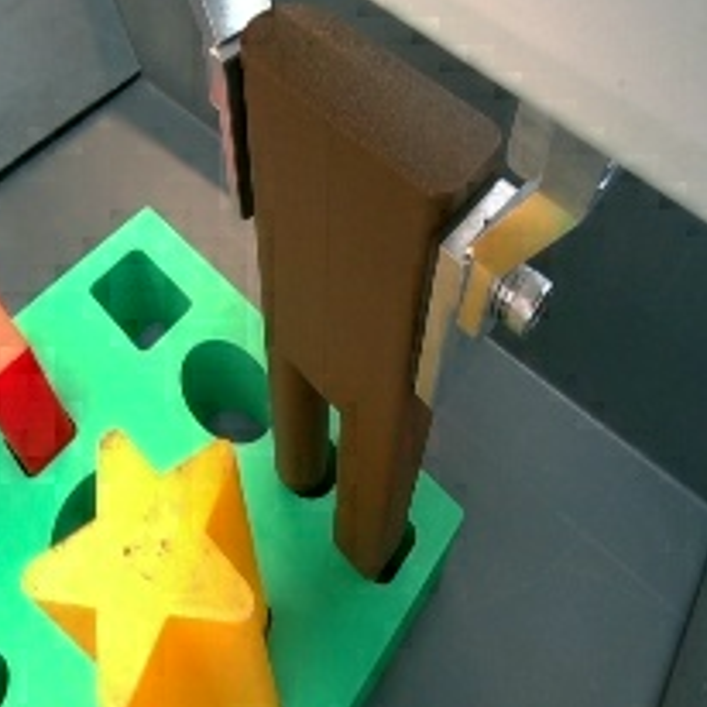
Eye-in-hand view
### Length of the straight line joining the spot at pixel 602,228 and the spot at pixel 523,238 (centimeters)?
19.7 centimeters

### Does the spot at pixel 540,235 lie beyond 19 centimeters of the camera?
No

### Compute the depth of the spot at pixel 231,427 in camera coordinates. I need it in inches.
12.1 inches

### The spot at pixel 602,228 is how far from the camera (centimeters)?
27.5 centimeters

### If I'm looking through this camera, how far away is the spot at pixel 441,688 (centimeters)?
25.1 centimeters

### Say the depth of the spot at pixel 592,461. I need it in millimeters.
312 millimeters

